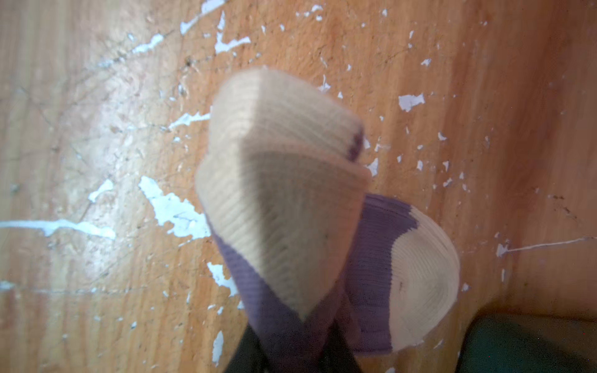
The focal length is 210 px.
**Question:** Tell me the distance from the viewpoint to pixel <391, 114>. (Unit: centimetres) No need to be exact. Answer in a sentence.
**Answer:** Pixel <391, 114> lies at roughly 12 centimetres from the camera.

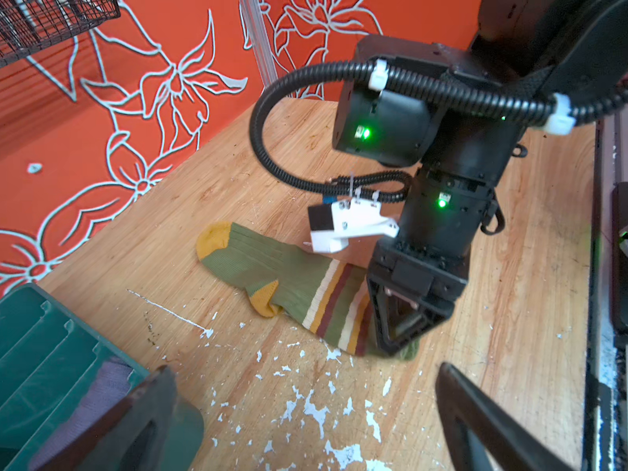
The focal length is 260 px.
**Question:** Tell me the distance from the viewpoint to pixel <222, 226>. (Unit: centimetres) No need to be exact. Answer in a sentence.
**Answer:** Pixel <222, 226> lies at roughly 42 centimetres from the camera.

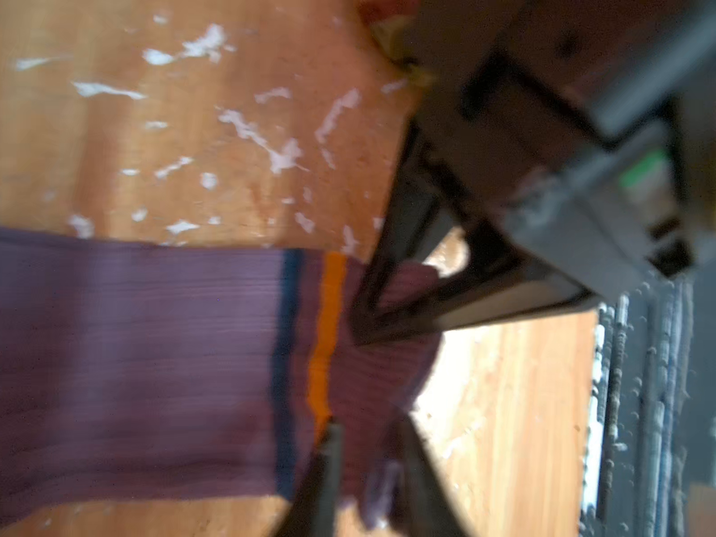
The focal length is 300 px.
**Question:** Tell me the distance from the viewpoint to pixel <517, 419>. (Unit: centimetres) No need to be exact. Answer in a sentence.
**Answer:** Pixel <517, 419> lies at roughly 17 centimetres from the camera.

